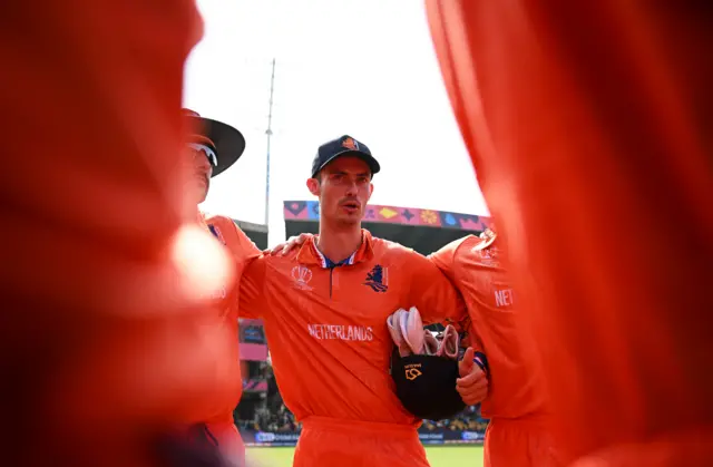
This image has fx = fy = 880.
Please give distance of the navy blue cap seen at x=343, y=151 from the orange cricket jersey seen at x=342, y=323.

51.0 centimeters.

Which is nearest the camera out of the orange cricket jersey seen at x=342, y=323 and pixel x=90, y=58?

Pixel x=90, y=58.

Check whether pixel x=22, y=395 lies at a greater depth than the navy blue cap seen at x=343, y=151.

No.

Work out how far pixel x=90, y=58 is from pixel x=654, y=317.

77.7 centimeters.

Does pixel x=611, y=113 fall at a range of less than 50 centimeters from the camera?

No.

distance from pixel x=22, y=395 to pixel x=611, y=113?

81.8 centimeters.

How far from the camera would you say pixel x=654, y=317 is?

110.8 centimeters.

